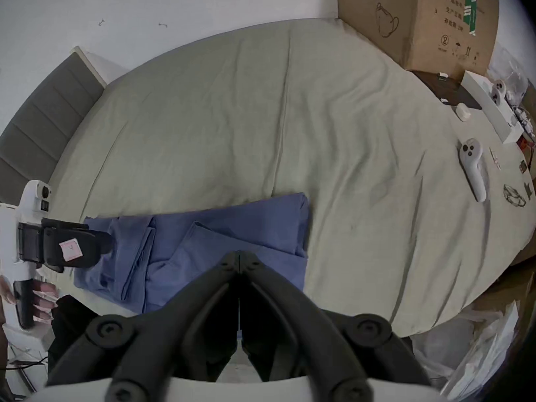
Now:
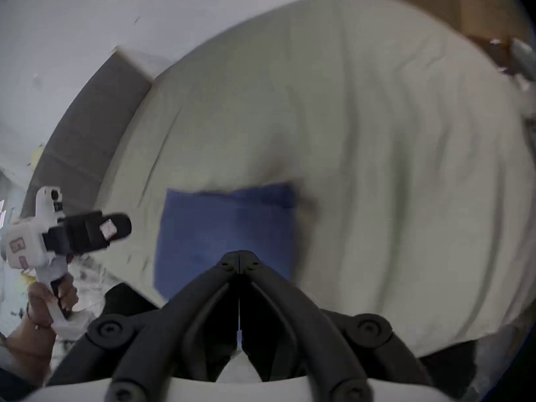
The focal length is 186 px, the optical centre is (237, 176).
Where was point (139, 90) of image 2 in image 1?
[91, 96]
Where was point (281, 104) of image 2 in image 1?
[217, 128]
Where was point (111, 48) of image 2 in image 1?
[71, 48]
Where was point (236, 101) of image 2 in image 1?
[178, 121]
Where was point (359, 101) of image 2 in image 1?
[287, 130]
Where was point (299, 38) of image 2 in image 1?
[246, 64]
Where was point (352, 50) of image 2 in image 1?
[291, 81]
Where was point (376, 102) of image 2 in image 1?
[302, 131]
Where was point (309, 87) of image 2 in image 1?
[244, 114]
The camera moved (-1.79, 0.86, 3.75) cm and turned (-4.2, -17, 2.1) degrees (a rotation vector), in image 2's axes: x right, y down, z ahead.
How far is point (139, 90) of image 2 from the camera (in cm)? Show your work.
Same point in image 1: (91, 96)
Lens distortion: too large to triangulate
Depth ≈ 101.9 cm
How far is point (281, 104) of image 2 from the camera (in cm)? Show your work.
Same point in image 1: (217, 128)
Lens distortion: too large to triangulate
Depth ≈ 33.2 cm
